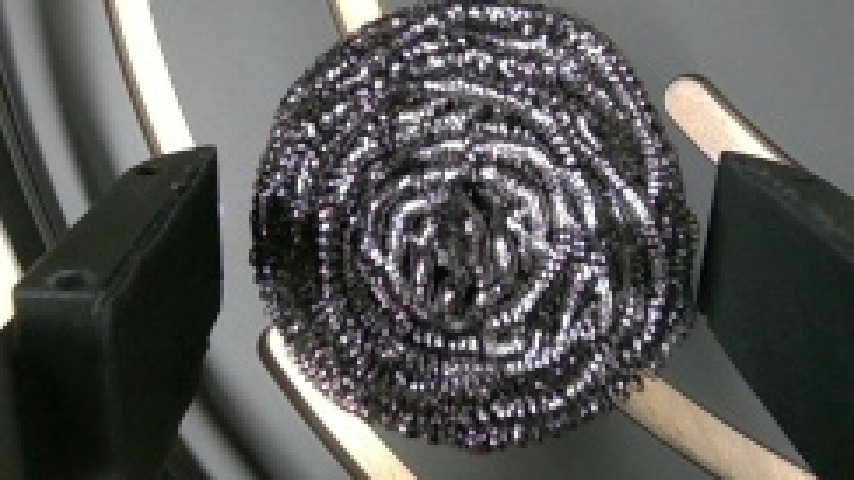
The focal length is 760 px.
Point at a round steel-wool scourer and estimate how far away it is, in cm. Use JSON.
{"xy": [470, 222], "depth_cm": 8.2}
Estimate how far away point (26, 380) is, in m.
0.065
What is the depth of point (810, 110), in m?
0.123
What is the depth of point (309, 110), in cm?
8.6
